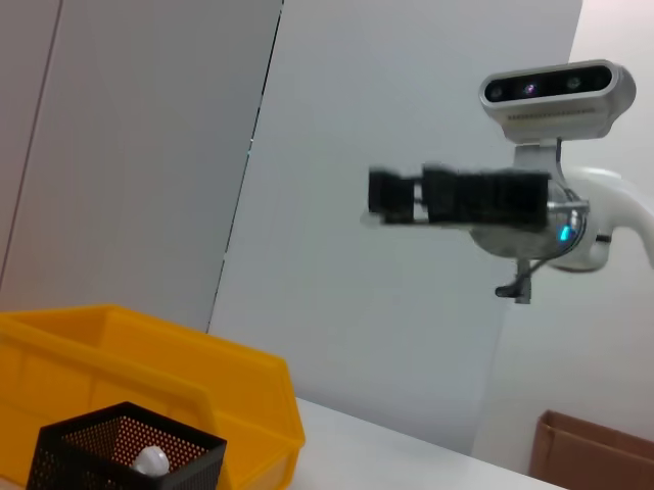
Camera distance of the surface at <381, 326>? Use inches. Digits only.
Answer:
34.1
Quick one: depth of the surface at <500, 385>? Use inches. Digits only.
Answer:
105.9
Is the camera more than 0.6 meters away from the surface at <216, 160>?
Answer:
Yes
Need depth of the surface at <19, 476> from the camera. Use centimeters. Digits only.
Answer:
47.0
